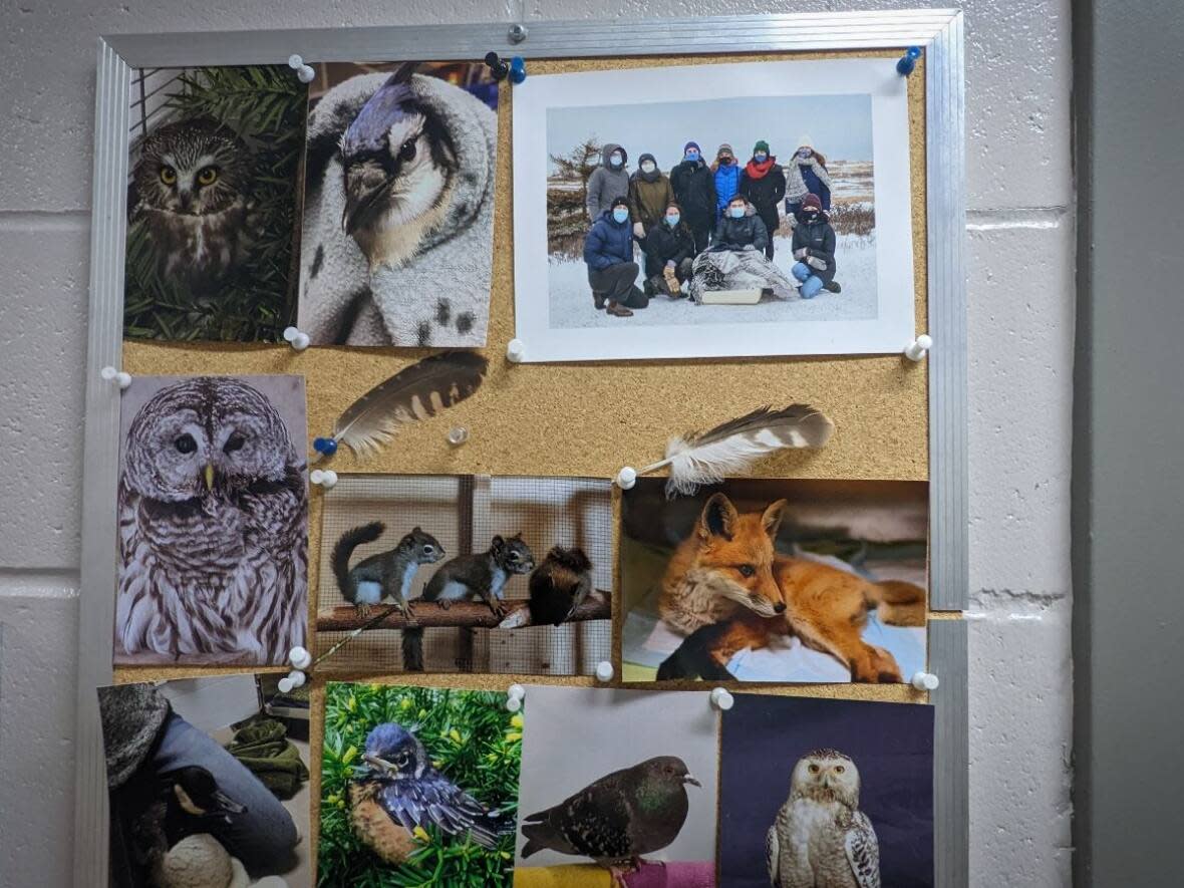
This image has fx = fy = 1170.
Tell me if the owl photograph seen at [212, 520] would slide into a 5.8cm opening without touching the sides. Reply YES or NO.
NO.
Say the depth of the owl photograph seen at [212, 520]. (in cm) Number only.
61.2
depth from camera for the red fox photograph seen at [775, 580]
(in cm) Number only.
59.7
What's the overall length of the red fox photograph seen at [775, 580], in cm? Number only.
15.3
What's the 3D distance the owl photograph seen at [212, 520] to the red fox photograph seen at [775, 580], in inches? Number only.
11.6
